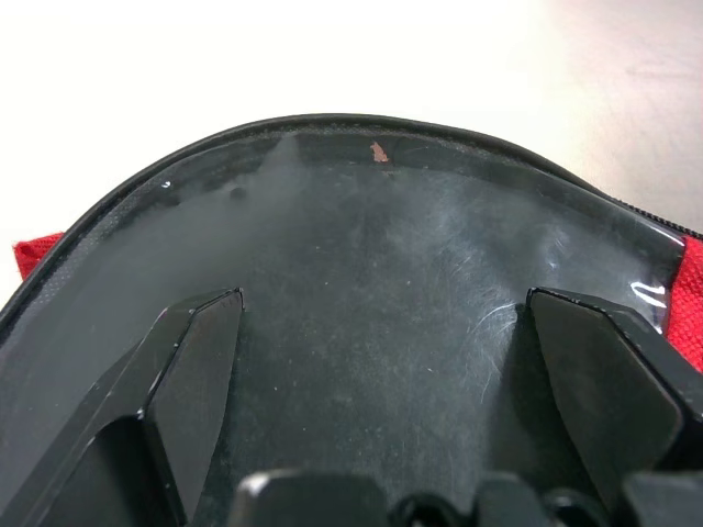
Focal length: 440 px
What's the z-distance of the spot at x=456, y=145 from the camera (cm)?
Roughly 12.6 cm from the viewpoint.
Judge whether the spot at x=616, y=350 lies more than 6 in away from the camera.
No
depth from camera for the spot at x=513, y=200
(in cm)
Estimated at 11.9 cm.
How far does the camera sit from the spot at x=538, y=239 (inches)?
The depth is 4.5 in.
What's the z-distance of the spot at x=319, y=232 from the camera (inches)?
I'd say 4.6 in.
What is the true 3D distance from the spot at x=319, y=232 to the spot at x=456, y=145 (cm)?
Straight line: 4.8 cm.
